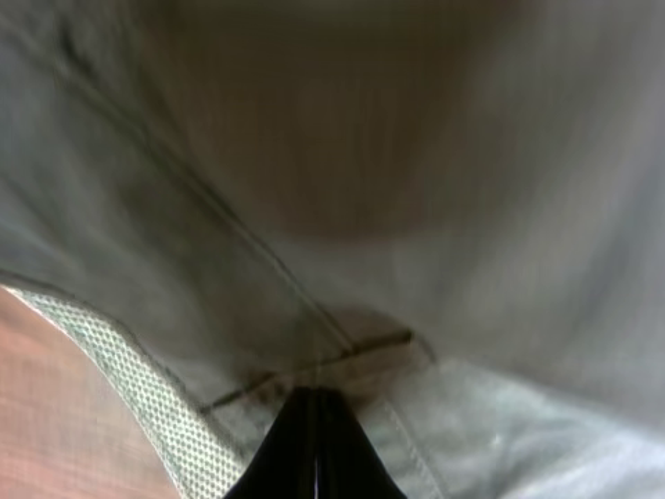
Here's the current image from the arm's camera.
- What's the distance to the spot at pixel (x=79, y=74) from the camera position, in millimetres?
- 74 millimetres
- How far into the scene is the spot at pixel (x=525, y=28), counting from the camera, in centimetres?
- 7.4 centimetres
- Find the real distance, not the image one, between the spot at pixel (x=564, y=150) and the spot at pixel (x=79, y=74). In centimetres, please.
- 8.7 centimetres
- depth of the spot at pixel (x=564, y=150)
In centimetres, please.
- 8.3 centimetres
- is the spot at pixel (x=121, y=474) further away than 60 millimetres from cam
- Yes
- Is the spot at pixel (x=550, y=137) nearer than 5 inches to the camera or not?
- Yes
